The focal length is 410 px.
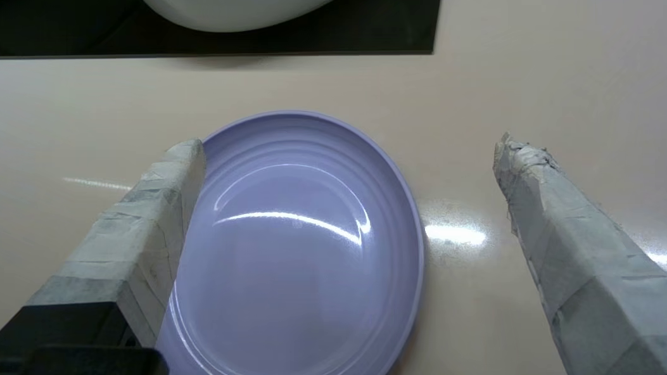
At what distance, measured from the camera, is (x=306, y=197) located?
281 mm

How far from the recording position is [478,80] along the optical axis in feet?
0.896

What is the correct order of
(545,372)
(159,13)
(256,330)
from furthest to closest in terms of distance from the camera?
(159,13) > (256,330) > (545,372)

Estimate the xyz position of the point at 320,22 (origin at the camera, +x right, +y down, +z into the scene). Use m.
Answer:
(-0.011, -0.134, 0.327)

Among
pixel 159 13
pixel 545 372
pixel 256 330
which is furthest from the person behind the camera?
pixel 159 13

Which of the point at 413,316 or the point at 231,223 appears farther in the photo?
the point at 231,223

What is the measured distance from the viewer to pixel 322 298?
25.6 centimetres

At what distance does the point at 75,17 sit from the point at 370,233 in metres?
0.411

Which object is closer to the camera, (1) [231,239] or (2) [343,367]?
(2) [343,367]

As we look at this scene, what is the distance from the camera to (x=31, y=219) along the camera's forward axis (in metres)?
0.354

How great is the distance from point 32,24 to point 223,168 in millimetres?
351

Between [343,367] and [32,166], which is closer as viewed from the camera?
[343,367]

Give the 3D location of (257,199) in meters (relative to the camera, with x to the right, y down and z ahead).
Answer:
(-0.055, 0.009, 0.291)

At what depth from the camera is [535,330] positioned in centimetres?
22.1

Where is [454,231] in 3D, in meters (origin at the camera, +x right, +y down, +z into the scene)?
(0.072, 0.026, 0.248)

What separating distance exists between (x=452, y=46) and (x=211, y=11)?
0.185 m

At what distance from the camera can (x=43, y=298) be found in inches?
2.79

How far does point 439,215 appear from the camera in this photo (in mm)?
253

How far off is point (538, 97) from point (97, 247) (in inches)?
10.19

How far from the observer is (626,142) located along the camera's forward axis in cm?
23.6

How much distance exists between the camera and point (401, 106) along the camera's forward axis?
28.3cm

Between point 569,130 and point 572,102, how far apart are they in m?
0.019

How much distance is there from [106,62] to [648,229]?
1.480ft
